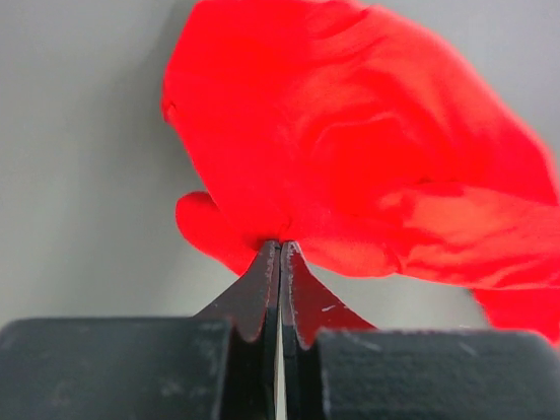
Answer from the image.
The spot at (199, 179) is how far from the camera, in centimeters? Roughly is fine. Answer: Approximately 36 centimeters.
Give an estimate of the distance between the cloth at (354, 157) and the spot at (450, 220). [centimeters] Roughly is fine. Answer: Approximately 11 centimeters.
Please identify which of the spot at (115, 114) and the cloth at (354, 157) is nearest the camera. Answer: The spot at (115, 114).
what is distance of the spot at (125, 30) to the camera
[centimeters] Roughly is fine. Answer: Approximately 34 centimeters.
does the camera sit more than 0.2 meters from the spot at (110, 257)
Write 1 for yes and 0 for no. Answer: 1
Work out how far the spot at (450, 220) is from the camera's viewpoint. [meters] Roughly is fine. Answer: Approximately 0.39 meters.
